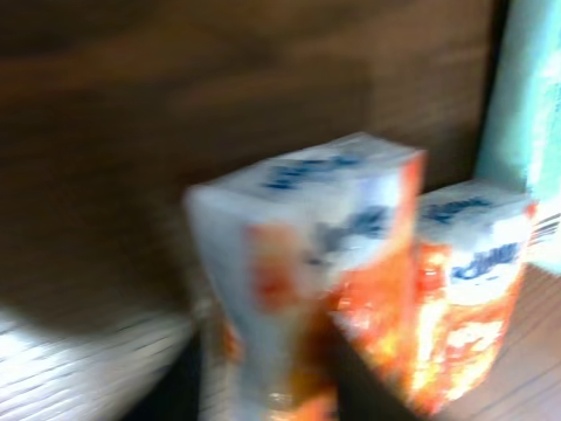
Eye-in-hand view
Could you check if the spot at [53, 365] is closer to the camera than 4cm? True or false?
False
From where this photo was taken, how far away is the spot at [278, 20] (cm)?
8cm
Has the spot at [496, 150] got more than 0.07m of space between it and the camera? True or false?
True
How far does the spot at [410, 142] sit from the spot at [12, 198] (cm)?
10cm
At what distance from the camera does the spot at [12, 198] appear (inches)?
3in
